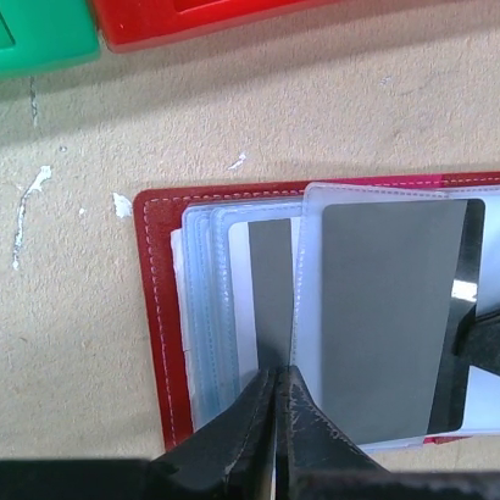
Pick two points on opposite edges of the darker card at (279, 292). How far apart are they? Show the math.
Real span ≈ 1.2 cm
Endpoints: (254, 294), (293, 292)
Span in the image = √((293 - 254)² + (294 - 292)²) = 39 px
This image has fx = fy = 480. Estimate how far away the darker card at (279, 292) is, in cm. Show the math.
Depth = focal length × real span / span in the image = 480 × 1.2 / 39 = 14.8 cm
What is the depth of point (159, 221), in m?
0.14
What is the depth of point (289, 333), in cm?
14.9
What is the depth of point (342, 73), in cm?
14.8
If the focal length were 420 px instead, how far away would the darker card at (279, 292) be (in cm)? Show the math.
Depth = focal length × real span / span in the image = 420 × 1.2 / 39 = 12.9 cm
